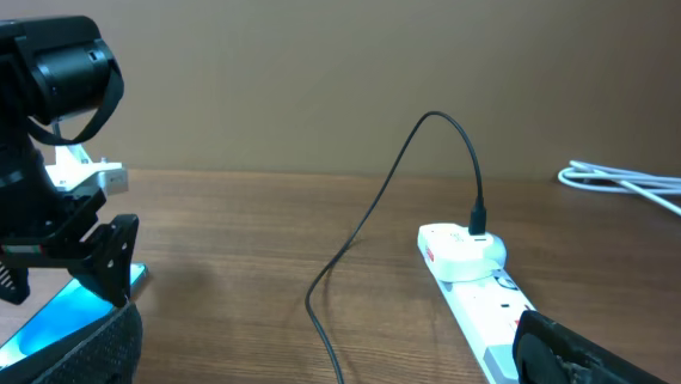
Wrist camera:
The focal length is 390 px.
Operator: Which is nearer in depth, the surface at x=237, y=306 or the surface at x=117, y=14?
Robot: The surface at x=237, y=306
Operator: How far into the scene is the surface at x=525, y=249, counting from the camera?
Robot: 45.6 centimetres
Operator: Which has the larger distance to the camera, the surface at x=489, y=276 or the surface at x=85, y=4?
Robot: The surface at x=85, y=4
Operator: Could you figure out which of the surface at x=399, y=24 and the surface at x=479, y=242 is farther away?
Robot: The surface at x=399, y=24
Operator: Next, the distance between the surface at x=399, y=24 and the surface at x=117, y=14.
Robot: 41.4 centimetres
